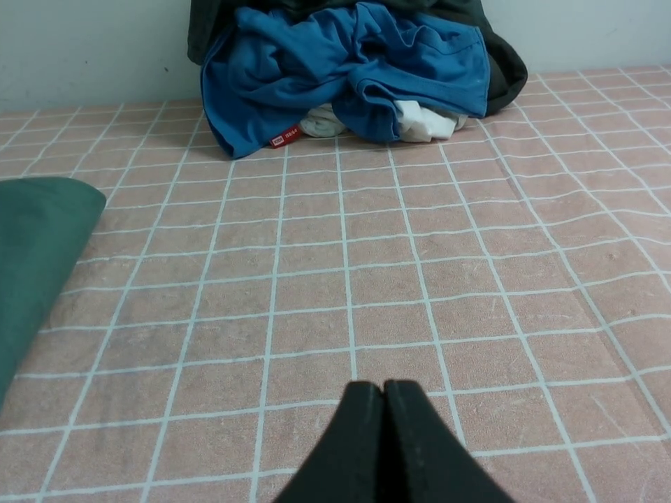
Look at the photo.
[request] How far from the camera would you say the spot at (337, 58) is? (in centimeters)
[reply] around 56.8 cm
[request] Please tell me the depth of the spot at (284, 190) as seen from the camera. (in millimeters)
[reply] around 532 mm
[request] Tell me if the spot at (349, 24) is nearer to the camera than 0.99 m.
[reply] yes
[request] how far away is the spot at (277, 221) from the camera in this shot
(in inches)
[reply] around 19.2 in
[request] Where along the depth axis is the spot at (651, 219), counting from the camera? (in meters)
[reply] around 0.458 m
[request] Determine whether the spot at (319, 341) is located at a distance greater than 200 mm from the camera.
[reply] yes
